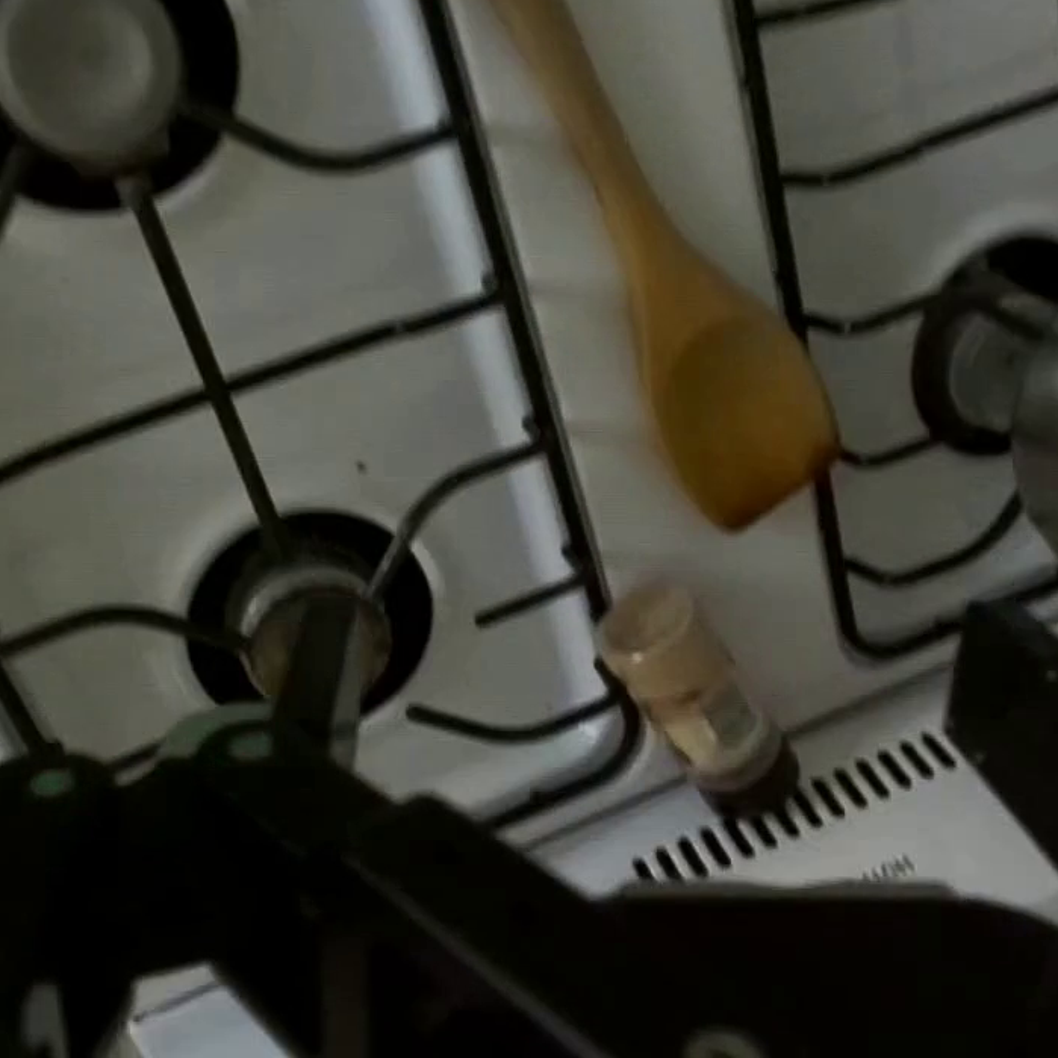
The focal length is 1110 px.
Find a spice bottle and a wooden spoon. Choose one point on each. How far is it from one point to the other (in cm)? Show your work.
Spice bottle: at (665, 651), depth ≈ 42.3 cm
Wooden spoon: at (739, 404), depth ≈ 43.2 cm
Gap across the image ≈ 10.0 cm
Depth gap = 43.2 - 42.3 = 0.9 cm
Straight-line distance = √(gap across the image² + depth gap²) = √(10.0² + 0.9²) = 10.0 cm
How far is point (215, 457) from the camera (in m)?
0.422
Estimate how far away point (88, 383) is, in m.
0.402
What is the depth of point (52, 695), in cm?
43.0
